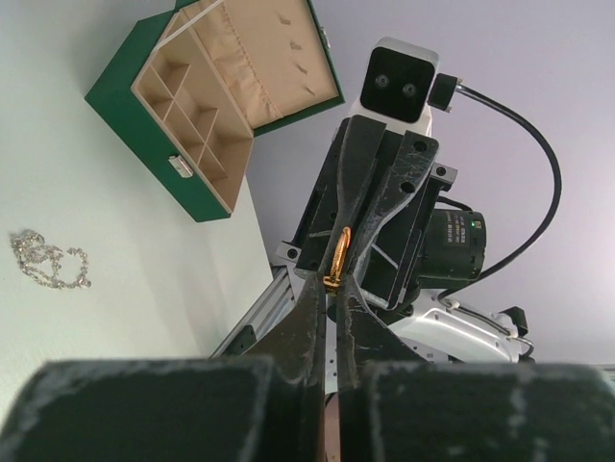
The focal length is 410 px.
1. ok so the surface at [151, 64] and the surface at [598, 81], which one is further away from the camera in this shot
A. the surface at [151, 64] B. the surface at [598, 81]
B
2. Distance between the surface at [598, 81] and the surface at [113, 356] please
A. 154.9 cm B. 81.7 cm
B
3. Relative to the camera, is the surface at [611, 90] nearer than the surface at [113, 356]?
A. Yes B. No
B
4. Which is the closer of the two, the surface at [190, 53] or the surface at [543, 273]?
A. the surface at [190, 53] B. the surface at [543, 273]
A
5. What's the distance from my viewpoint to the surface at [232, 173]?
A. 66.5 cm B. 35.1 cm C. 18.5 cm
A
